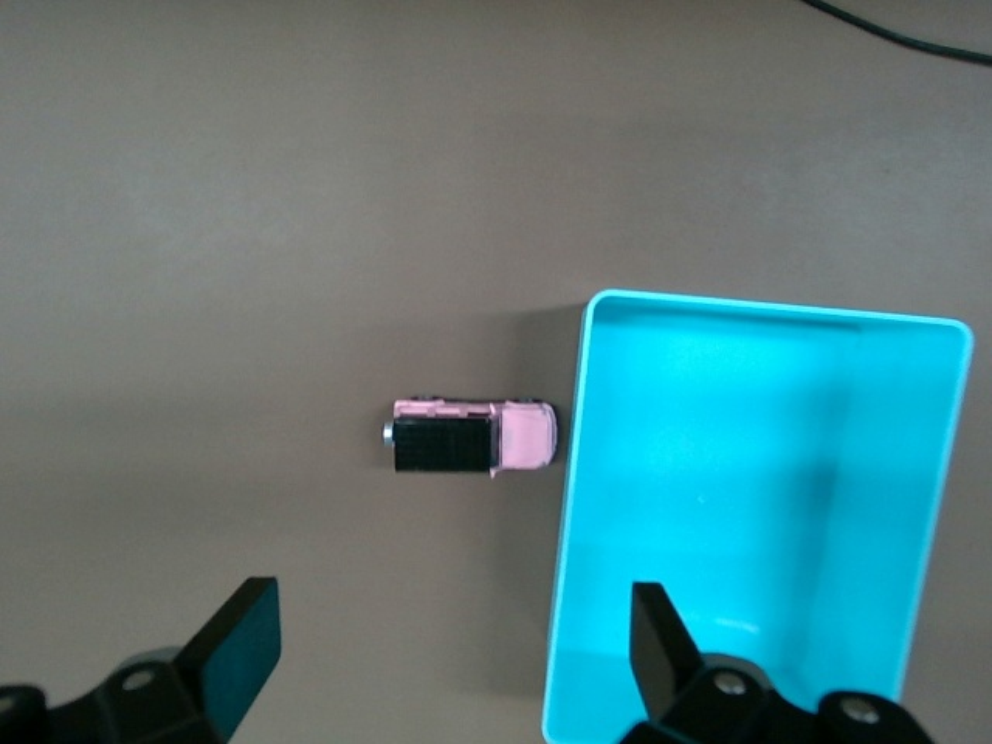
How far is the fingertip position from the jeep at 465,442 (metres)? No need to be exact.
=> 0.28
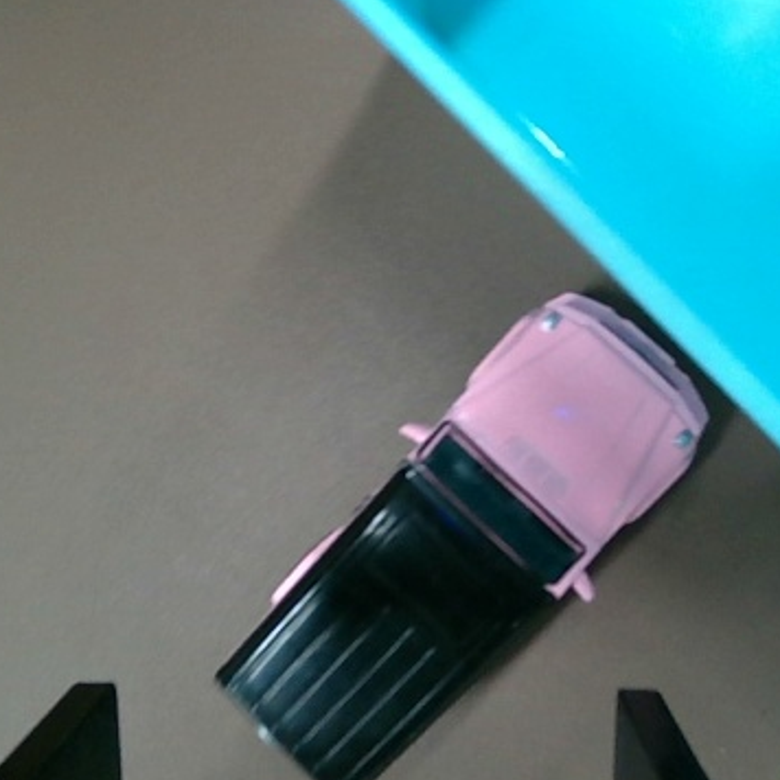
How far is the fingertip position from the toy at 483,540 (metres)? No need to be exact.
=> 0.04
